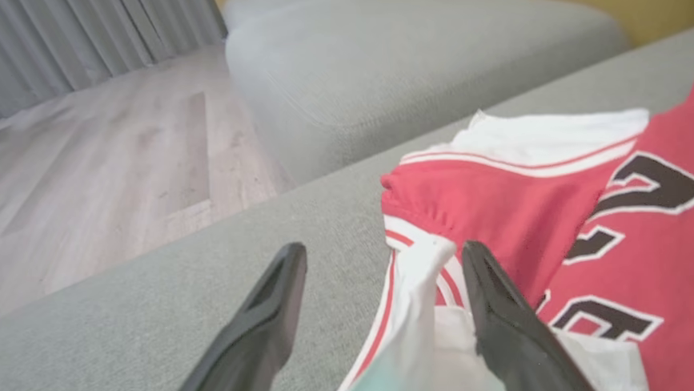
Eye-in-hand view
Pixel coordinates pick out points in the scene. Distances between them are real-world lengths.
As the crow flies, point (559, 56) to point (371, 228) is 48.2 centimetres.
As the crow flies, point (506, 340) to point (531, 231) is 12.1 centimetres.
As the crow flies, point (115, 383) to point (515, 18) is 68.8 centimetres.
Of point (506, 340) and point (559, 56), the more remote from the camera is point (559, 56).
